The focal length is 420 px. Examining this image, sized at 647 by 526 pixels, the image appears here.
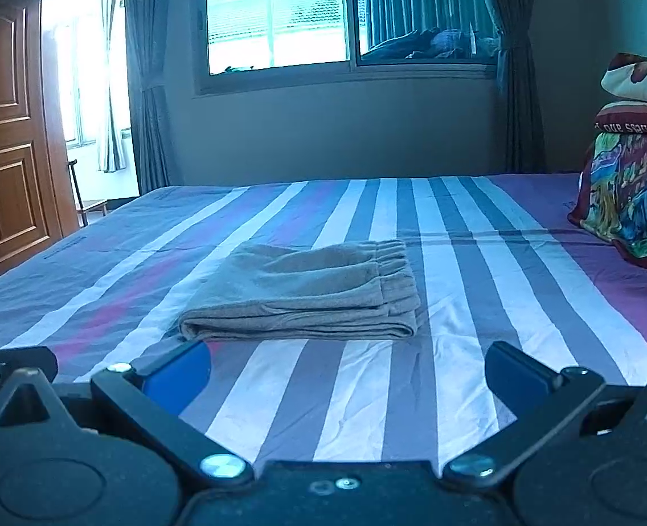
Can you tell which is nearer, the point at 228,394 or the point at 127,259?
the point at 228,394

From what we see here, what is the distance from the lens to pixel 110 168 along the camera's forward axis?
340.9cm

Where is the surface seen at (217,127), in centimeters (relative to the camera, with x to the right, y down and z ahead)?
(-54.2, -67.5, 202.1)

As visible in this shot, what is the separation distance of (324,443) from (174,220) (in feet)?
2.83

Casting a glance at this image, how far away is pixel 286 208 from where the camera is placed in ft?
3.53

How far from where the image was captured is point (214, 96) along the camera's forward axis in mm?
1975

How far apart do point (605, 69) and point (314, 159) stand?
57.55 inches

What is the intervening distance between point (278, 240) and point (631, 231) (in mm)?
707

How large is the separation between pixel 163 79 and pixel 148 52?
0.18m

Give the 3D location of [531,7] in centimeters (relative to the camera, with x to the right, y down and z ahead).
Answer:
(93.9, -118.1, 153.0)

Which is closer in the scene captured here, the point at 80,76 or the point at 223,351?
the point at 223,351

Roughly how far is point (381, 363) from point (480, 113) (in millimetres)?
1792

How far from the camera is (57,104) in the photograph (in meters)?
2.21

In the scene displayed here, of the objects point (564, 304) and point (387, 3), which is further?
point (387, 3)

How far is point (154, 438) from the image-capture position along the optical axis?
0.07 metres

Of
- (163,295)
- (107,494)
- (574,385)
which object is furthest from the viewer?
(163,295)

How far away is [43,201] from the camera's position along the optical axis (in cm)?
219.2

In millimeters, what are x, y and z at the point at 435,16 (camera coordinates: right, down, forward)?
(590, -1336, 1967)

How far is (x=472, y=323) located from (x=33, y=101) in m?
2.64

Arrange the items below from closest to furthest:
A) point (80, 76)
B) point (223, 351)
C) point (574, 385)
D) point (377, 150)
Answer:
1. point (574, 385)
2. point (223, 351)
3. point (377, 150)
4. point (80, 76)

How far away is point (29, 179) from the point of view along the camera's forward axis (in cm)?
204.6

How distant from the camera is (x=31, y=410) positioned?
72 mm

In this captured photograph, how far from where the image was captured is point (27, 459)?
0.05 m
